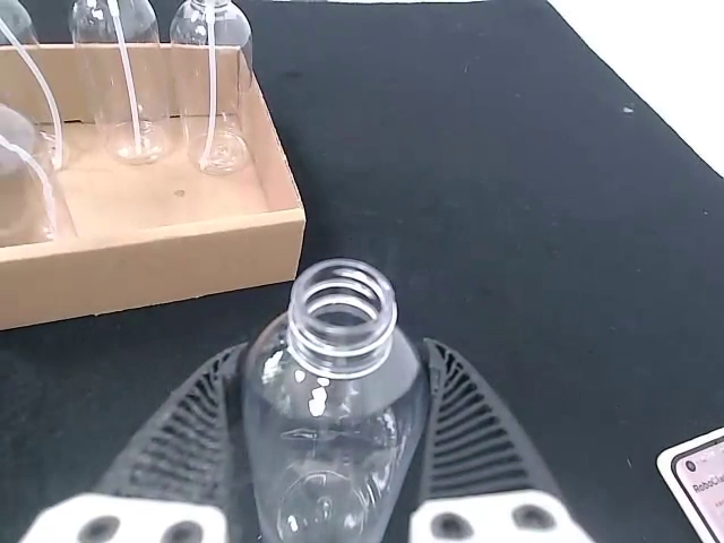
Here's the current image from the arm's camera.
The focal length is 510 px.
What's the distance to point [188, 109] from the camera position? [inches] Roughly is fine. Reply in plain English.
Along the camera's viewing axis, point [188, 109] is 12 inches out.
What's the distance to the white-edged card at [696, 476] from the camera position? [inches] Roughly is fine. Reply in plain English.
Along the camera's viewing axis, the white-edged card at [696, 476] is 10 inches out.
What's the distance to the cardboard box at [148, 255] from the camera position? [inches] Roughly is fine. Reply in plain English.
Along the camera's viewing axis, the cardboard box at [148, 255] is 9 inches out.
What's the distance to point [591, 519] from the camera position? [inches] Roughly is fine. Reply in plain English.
Along the camera's viewing axis, point [591, 519] is 9 inches out.
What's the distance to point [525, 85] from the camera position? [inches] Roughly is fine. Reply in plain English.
Along the camera's viewing axis, point [525, 85] is 16 inches out.
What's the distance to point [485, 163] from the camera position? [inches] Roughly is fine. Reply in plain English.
Along the camera's viewing axis, point [485, 163] is 14 inches out.
